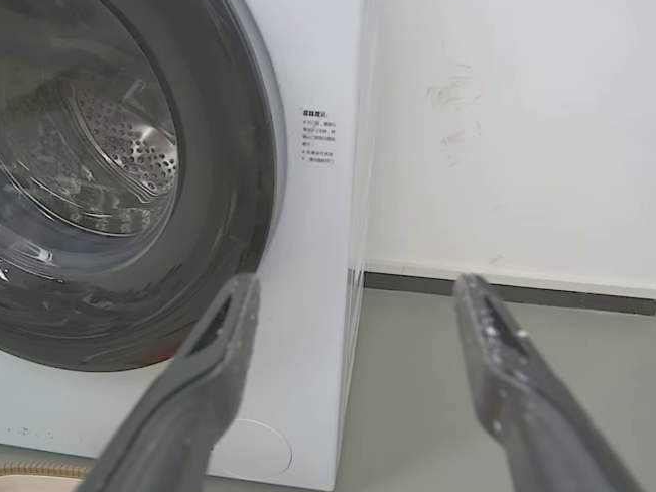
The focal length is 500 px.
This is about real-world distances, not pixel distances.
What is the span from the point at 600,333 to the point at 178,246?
37.53 inches

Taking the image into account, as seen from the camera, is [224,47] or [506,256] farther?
[506,256]

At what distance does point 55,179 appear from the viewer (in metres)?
0.571

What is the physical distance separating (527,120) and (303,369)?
733 mm

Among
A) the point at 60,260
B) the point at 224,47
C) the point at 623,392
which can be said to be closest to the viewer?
the point at 224,47

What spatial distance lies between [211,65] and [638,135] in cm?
93.0

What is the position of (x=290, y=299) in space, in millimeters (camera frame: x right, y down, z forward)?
(-40, 58, 539)

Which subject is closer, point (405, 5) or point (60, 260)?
point (60, 260)

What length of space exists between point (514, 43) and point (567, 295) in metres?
0.585

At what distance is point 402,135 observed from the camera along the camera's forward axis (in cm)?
106.5

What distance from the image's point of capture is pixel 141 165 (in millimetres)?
535

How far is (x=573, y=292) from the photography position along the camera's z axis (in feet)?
3.773

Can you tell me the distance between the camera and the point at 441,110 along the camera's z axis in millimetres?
1030

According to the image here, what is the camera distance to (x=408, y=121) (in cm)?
105.2

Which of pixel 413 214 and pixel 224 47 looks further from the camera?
pixel 413 214

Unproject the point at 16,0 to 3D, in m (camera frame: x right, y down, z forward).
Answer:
(-0.286, -0.226, 0.467)

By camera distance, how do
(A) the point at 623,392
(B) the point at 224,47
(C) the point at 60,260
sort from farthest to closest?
(A) the point at 623,392 → (C) the point at 60,260 → (B) the point at 224,47

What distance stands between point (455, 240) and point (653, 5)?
23.03 inches

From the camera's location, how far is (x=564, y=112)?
0.989 m

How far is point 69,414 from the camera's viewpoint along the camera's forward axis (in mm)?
677

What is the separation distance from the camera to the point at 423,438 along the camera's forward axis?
0.787 m

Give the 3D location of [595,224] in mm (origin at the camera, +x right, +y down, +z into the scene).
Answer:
(591, -49, 1076)

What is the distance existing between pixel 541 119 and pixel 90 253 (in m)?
0.871
